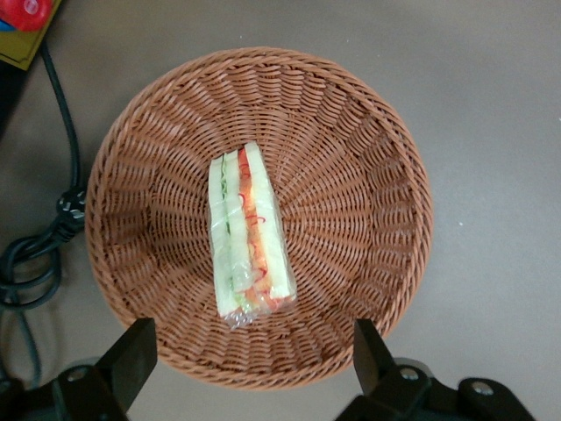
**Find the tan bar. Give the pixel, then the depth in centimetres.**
This image doesn't seem to have a tan bar in it.

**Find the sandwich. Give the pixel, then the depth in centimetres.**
(246, 237), 24.1 centimetres

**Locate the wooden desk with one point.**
I don't see the wooden desk anywhere in the frame.

